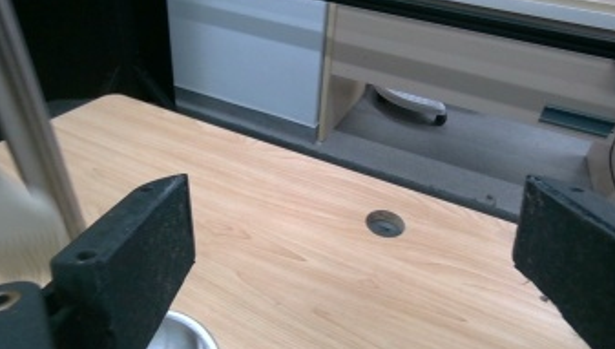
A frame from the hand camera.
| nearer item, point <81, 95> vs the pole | the pole |
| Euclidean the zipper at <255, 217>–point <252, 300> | zipper not found |
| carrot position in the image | not in the image |
